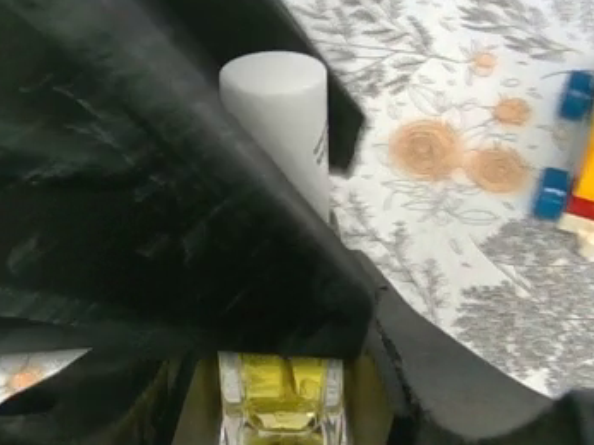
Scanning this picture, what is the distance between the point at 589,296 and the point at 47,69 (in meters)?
0.356

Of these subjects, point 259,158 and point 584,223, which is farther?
point 584,223

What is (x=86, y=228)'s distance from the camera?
0.257 feet

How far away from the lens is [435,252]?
0.394m

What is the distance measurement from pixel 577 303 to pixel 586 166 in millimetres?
78

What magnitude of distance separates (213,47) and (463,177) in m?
0.306

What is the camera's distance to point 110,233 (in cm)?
7.9

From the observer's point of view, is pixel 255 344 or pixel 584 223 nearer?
pixel 255 344

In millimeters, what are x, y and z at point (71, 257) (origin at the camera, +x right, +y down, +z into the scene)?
(-25, 4, 80)

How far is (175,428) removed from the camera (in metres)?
0.080

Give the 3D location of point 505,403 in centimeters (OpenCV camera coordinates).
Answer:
(2.1, 1.8, 7.5)

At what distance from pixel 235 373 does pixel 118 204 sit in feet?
0.155

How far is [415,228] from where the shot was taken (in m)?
0.401

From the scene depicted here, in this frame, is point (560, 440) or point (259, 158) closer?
point (560, 440)

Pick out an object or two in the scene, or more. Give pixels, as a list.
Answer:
- small yellow glass polish bottle [286, 399]

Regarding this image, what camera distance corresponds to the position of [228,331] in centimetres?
8.9

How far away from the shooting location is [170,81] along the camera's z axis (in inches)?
2.82

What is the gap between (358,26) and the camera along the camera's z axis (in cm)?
45.7
